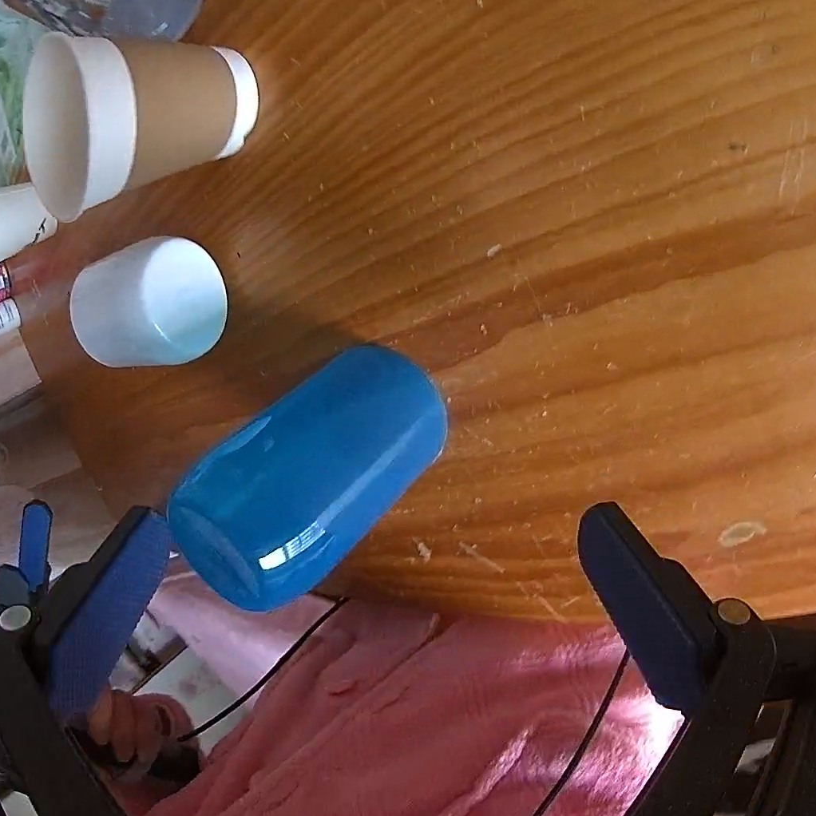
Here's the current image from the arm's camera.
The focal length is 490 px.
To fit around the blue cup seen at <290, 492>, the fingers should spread 5.6 cm.
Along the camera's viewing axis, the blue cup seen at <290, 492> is 14.9 cm out.
